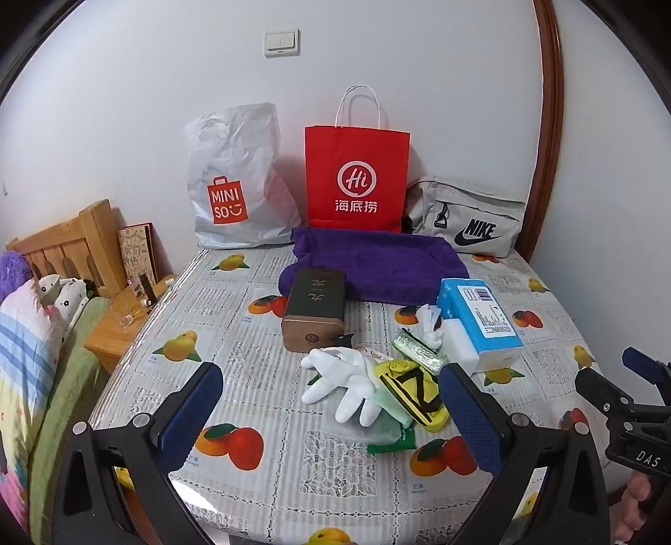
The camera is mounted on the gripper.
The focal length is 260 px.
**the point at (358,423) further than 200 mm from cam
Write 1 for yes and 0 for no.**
1

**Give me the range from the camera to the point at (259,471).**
218 mm

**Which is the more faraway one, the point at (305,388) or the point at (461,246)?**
the point at (461,246)

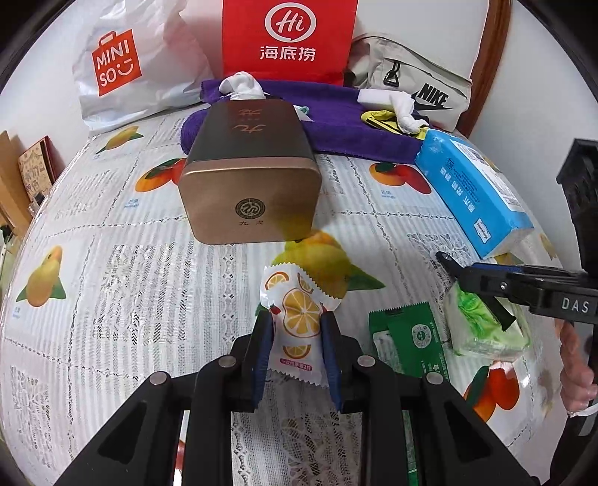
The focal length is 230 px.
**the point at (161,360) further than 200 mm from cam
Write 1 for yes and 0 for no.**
0

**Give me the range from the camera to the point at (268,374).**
112 mm

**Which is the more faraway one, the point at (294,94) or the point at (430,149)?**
the point at (294,94)

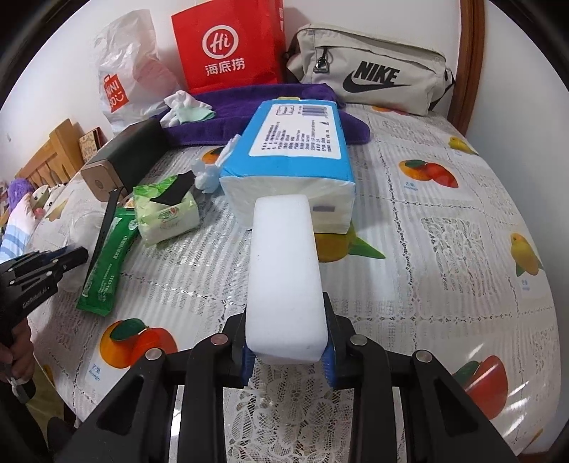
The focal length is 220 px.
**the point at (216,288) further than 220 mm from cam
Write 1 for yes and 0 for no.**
0

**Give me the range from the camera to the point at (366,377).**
55 mm

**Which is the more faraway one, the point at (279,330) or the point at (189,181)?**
the point at (189,181)

